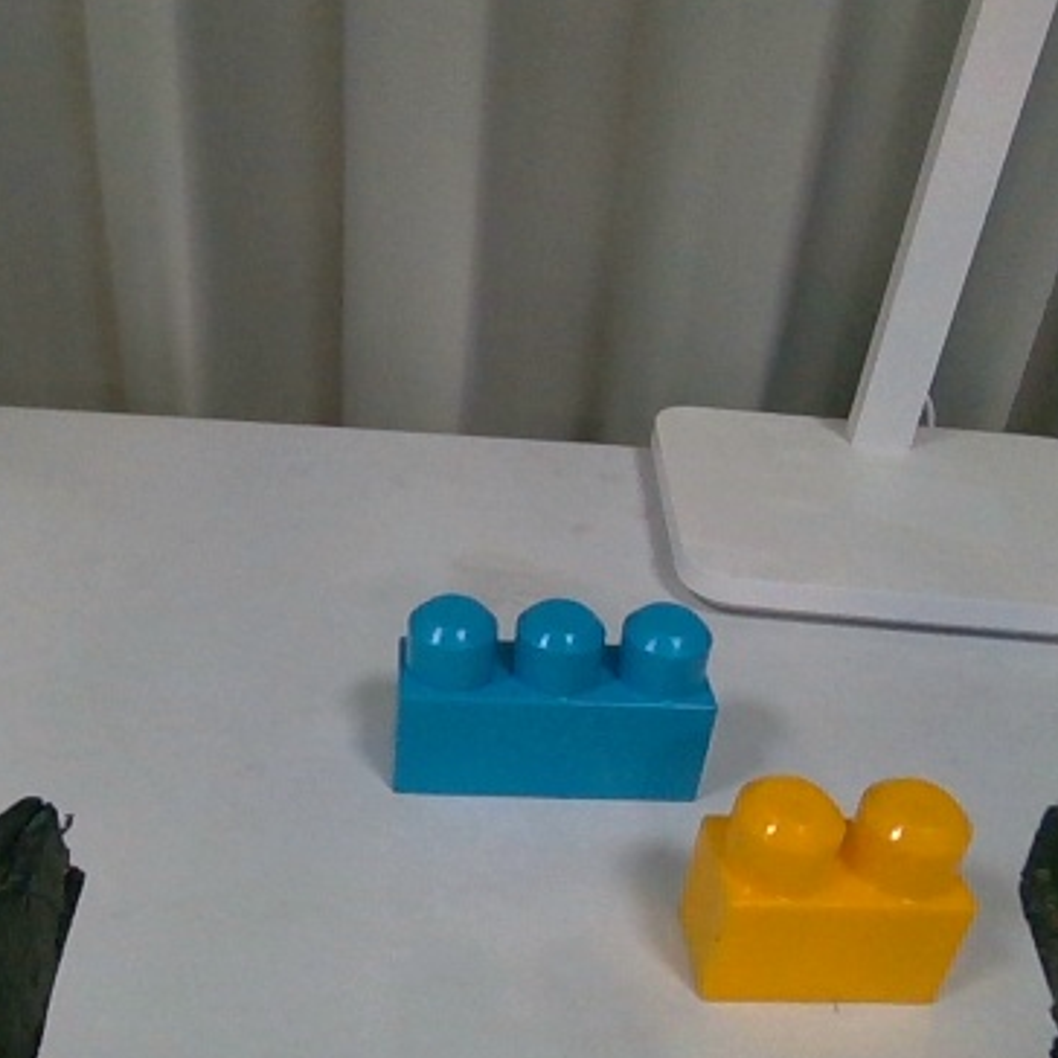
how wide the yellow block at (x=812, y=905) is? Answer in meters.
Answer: Approx. 0.070 m.
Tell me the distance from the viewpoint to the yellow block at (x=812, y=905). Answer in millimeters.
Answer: Approx. 283 mm.
